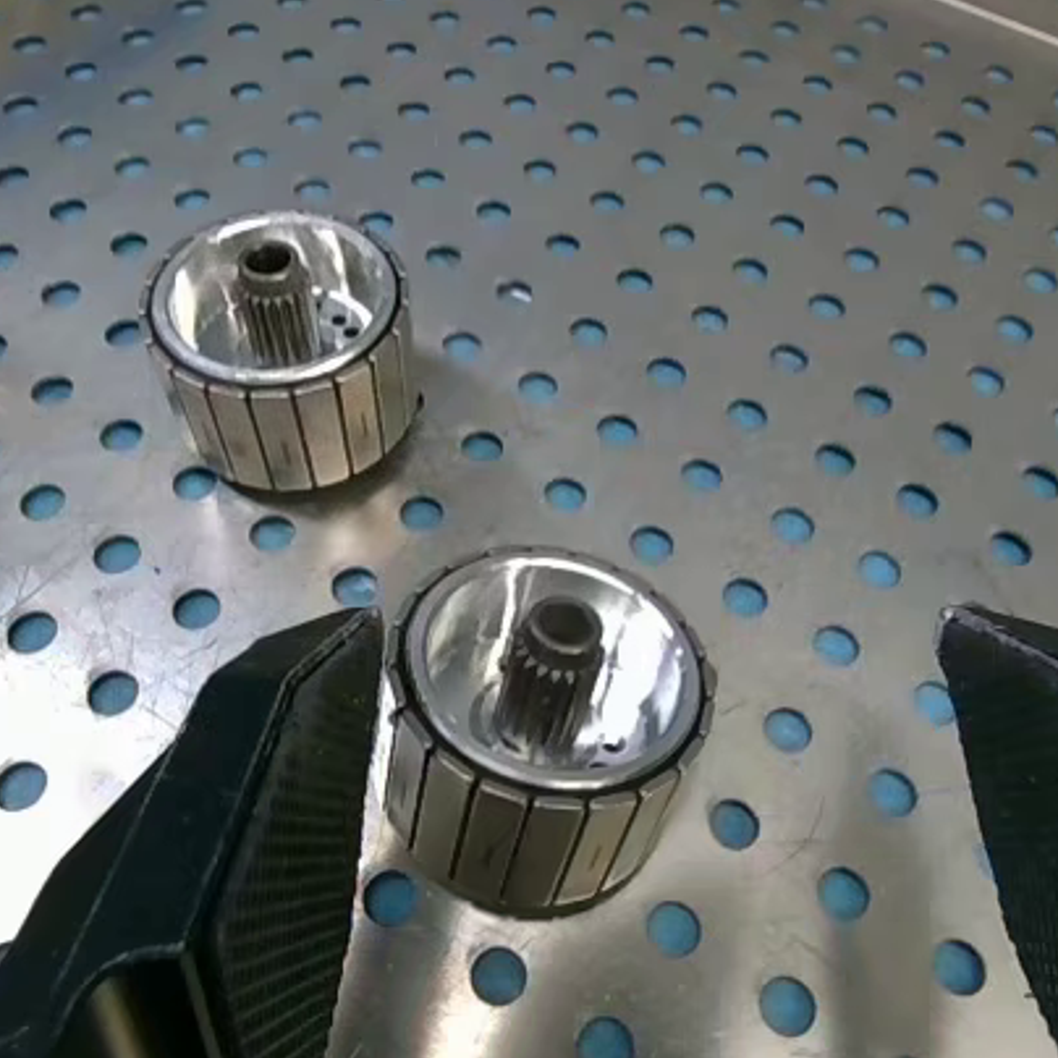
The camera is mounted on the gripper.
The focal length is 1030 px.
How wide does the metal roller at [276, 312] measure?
About 34 mm.
